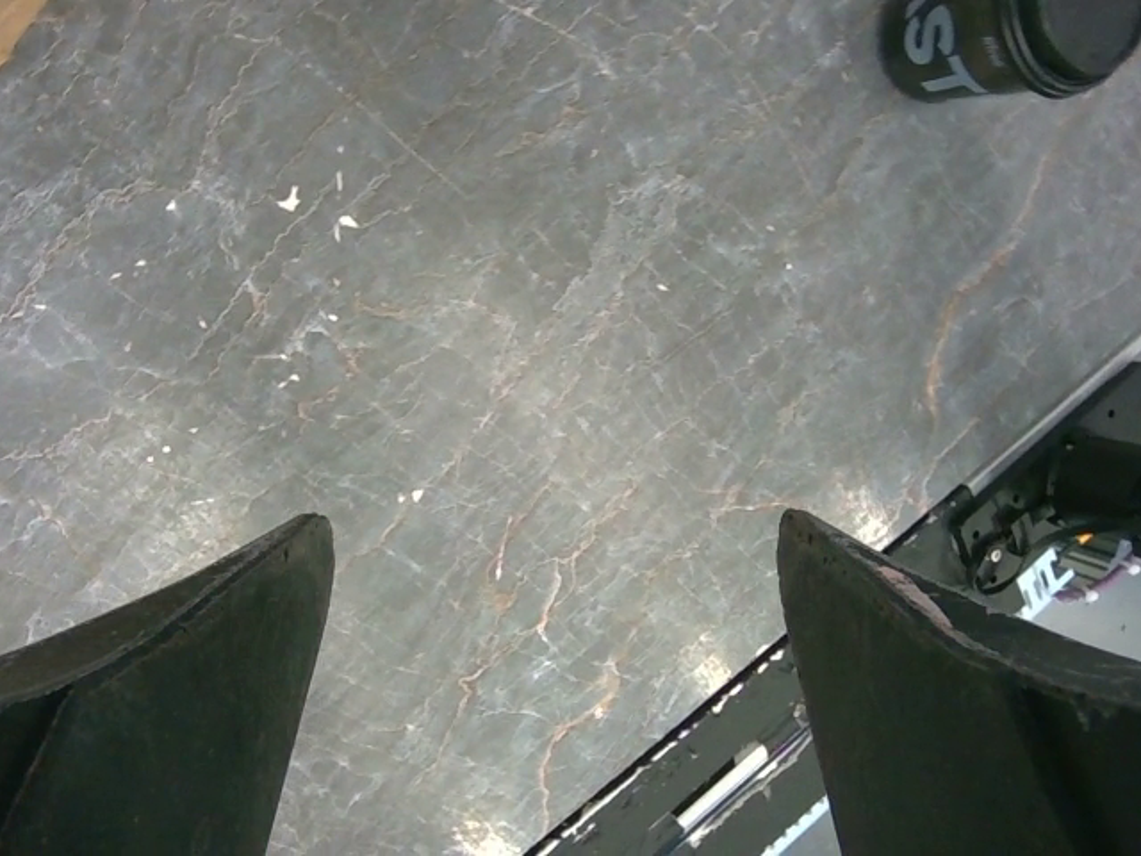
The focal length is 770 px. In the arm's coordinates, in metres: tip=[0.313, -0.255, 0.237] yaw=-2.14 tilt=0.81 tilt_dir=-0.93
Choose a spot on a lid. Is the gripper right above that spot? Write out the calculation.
Lid: at (1086, 34)
Going straight down, the gripper lands at: (385, 408)
Gap right in the picture: about 0.298 m
Gap up in the picture: about 0.166 m
Picture right, in the arm's axes = (cos(yaw), sin(yaw)) = (cos(-2.14), sin(-2.14)) = (-0.539, -0.842)
Picture up, in the arm's axes = (-sin(yaw), cos(yaw)) = (0.842, -0.539)
Move = gap right * picture right + gap up * picture up = 0.298 * (-0.539, -0.842) + 0.166 * (0.842, -0.539) = (-0.021, -0.340) m
Target = tip + move = (0.313, -0.255) + (-0.021, -0.340) = (0.292, -0.595) m
Length of the move = sqrt((-0.021)^2 + (-0.340)^2) = 0.341 m
Lined up (within 0.02 m)? 0.341 >= 0.02, so no
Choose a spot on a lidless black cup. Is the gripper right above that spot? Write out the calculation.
Lidless black cup: at (967, 49)
Going straight down, the gripper lands at: (385, 408)
Gap right in the picture: about 0.269 m
Gap up in the picture: about 0.169 m
Picture right, in the arm's axes = (cos(yaw), sin(yaw)) = (cos(-2.14), sin(-2.14)) = (-0.539, -0.842)
Picture up, in the arm's axes = (-sin(yaw), cos(yaw)) = (0.842, -0.539)
Move = gap right * picture right + gap up * picture up = 0.269 * (-0.539, -0.842) + 0.169 * (0.842, -0.539) = (-0.003, -0.318) m
Target = tip + move = (0.313, -0.255) + (-0.003, -0.318) = (0.310, -0.573) m
Length of the move = sqrt((-0.003)^2 + (-0.318)^2) = 0.318 m
Lined up (within 0.02 m)? 0.318 >= 0.02, so no
